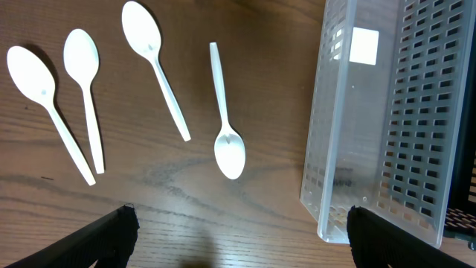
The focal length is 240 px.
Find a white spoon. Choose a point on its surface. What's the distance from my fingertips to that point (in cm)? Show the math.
Where the fingertips would meet: pixel (237, 220), depth ≈ 9.5 cm
White spoon: pixel (230, 155), depth ≈ 30.1 cm
Ahead = object depth − fingertip depth = 30.1 − 9.5 = 20.6 cm
Right of the fingertips ≈ -1.0 cm
Down from the fingertips ≈ -0.7 cm
Distance = √(ahead² + right² + down²) = √(20.6² + (-1.0)² + (-0.7)²) = 20.6 cm
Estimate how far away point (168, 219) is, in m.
0.298
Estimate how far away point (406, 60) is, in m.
0.304
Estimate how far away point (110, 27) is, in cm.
27.9
